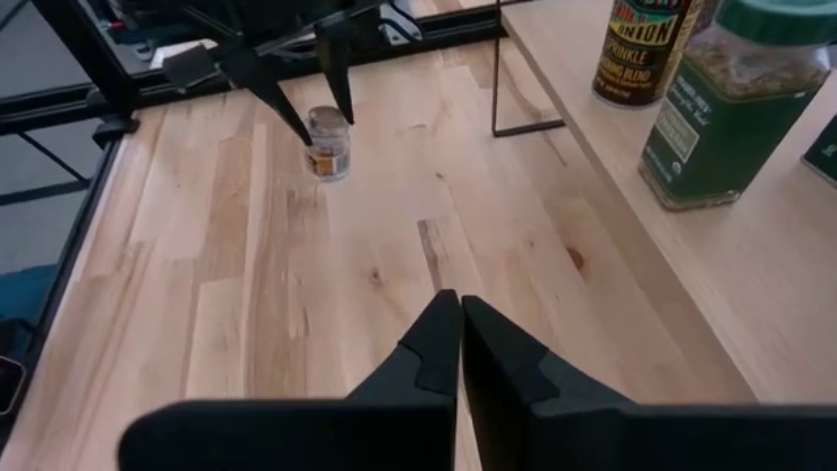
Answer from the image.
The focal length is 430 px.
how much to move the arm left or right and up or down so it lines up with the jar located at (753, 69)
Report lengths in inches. Right 4.9 in and up 2.4 in
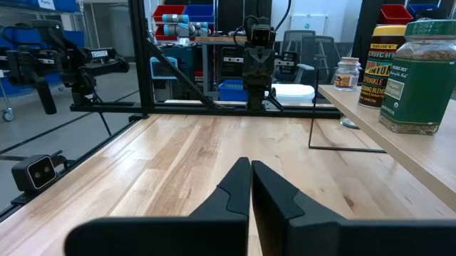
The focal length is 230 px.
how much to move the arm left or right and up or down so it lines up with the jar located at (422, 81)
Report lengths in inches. Right 6.8 in and up 0.9 in
